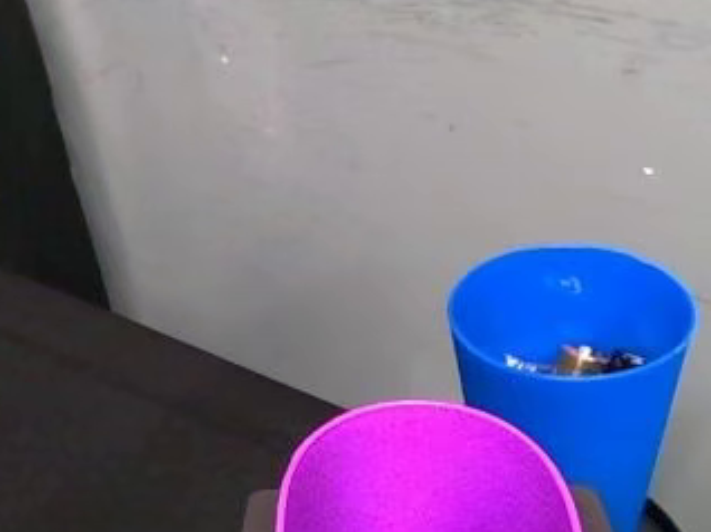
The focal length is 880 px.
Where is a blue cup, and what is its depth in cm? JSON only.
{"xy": [531, 300], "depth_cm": 25.8}
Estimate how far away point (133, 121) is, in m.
0.95
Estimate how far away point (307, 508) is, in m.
0.16
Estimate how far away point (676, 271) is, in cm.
61.6
